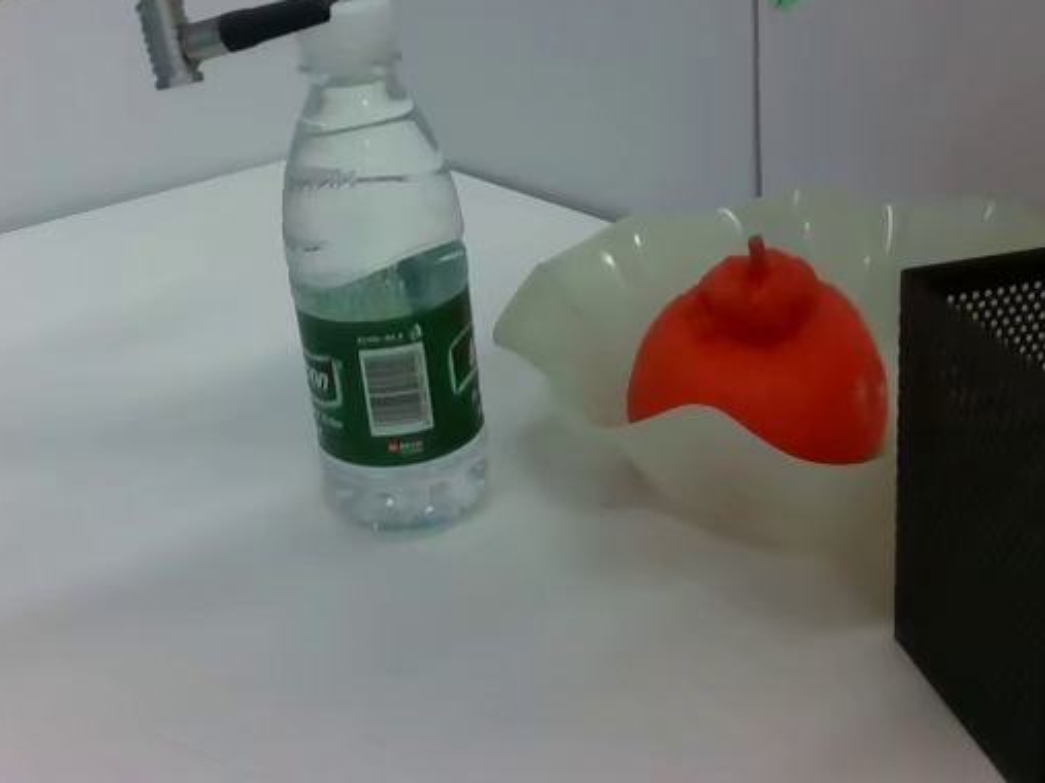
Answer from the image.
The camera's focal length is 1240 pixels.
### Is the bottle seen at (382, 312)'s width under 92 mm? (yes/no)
Yes

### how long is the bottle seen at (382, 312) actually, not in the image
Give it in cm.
Around 17.8 cm

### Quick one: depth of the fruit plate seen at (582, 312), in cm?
Around 48.7 cm

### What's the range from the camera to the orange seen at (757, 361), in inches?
Around 16.4 in

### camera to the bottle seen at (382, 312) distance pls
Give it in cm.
Around 39.7 cm

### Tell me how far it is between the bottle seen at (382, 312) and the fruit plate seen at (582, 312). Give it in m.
Around 0.119 m

